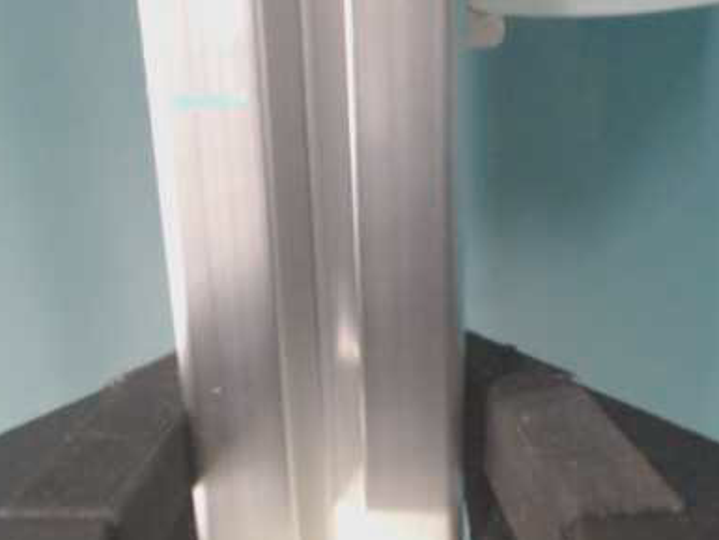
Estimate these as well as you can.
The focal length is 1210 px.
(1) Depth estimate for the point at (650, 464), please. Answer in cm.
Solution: Around 10.1cm.
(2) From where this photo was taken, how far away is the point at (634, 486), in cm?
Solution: Around 9.7cm.
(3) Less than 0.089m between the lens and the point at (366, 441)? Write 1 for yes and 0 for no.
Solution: 0
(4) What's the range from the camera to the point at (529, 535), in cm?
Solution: Around 11.3cm.
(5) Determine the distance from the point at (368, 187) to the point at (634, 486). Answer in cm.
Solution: Around 4.3cm.
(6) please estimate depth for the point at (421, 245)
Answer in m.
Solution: Around 0.125m.
